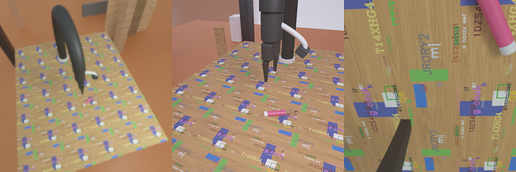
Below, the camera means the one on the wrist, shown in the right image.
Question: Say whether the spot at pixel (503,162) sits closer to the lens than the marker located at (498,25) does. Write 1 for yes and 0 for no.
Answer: 0

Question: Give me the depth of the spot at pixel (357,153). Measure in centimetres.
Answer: 34.7 cm

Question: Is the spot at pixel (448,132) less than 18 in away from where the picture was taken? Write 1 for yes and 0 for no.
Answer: 1

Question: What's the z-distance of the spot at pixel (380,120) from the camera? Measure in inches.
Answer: 11.7 in

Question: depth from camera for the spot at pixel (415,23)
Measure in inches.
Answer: 8.3 in

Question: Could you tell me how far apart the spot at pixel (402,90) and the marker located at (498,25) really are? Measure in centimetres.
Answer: 14.8 cm

